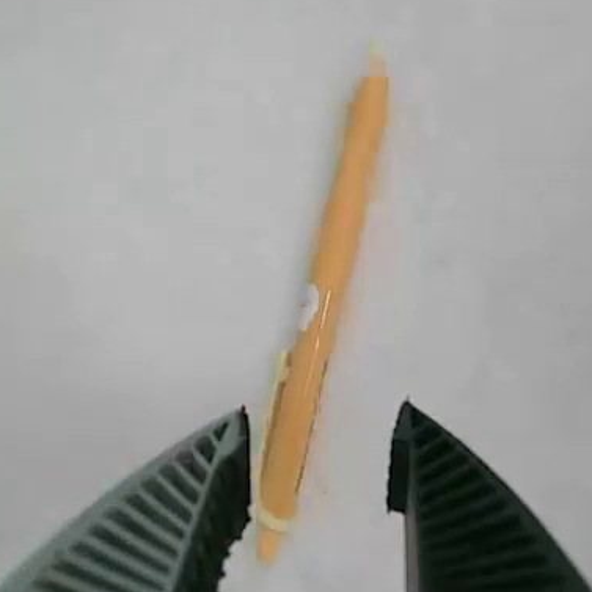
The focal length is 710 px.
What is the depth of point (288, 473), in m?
0.197
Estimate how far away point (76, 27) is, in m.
0.242
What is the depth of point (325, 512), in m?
0.200
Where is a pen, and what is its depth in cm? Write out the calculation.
Pixel: (333, 256)
Endpoints: (259, 555), (380, 56)
Size in pixels = sqrt((380 - 259)**2 + (555 - 56)**2) = 513 px
Physical size ~ 15.0 cm
Distance = focal length * physical size / size in pixels = 710 * 15.0 / 513 = 20.8 cm
